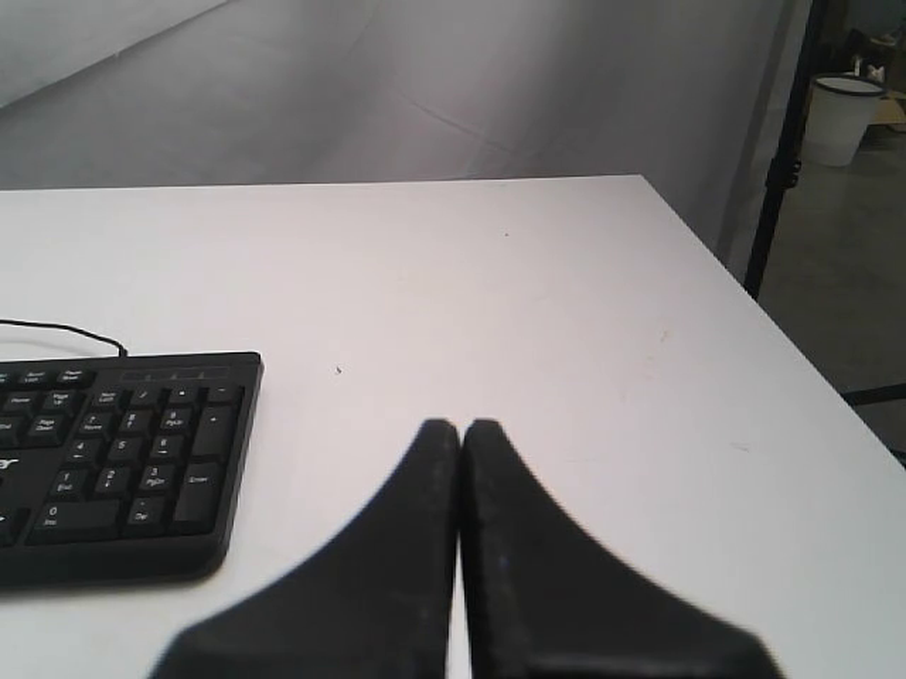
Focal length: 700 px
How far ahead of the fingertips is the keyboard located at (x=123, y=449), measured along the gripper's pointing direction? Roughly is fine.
8 inches.
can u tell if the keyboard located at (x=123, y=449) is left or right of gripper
Left, as far as I can tell.
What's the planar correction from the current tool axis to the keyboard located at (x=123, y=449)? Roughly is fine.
Go 6 inches to the left and 4 inches down.
